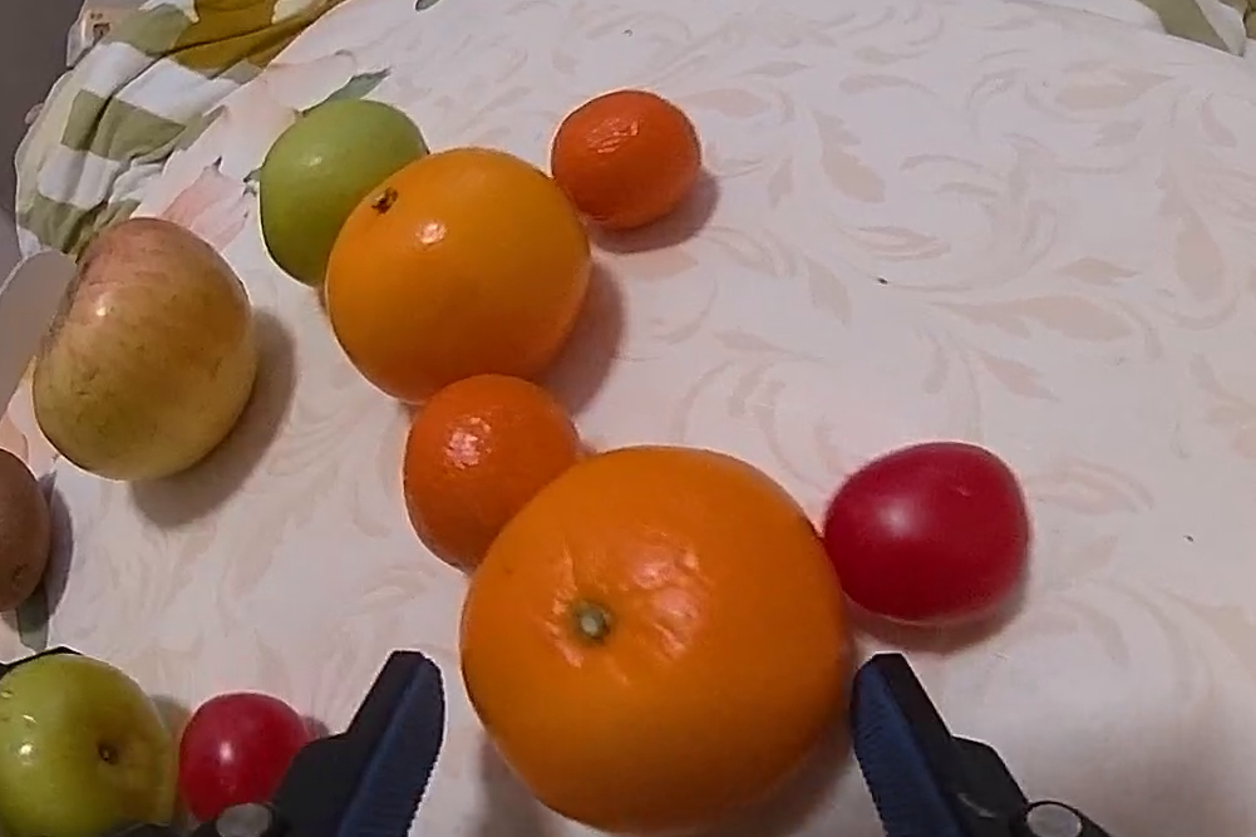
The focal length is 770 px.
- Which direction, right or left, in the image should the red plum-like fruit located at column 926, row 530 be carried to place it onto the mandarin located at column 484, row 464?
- Left.
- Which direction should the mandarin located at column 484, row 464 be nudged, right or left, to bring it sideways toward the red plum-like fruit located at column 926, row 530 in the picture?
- Right.
